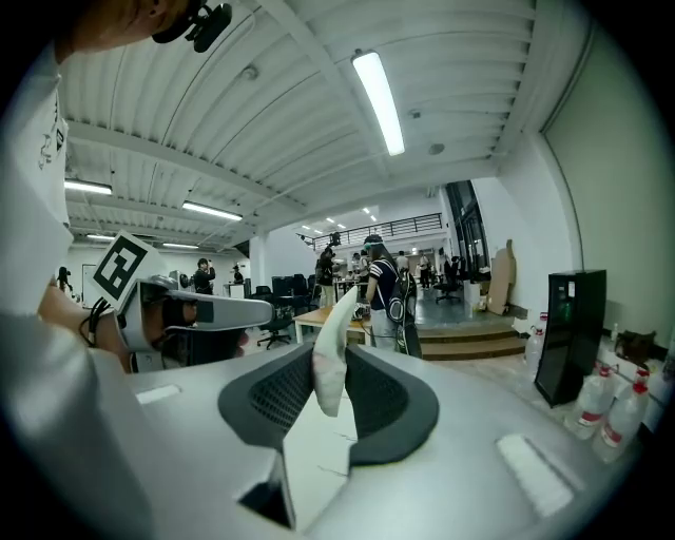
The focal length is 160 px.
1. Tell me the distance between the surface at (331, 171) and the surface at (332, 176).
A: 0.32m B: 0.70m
A: 0.32m
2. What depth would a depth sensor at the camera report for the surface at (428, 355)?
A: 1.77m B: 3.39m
A: 1.77m
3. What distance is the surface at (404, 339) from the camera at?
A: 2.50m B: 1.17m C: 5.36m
B: 1.17m
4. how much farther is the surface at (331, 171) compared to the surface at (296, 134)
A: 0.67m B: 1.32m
A: 0.67m
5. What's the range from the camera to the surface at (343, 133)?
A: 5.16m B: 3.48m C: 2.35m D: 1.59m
D: 1.59m
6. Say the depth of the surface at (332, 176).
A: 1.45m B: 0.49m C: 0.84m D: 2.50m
D: 2.50m
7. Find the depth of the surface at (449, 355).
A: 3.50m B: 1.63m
B: 1.63m
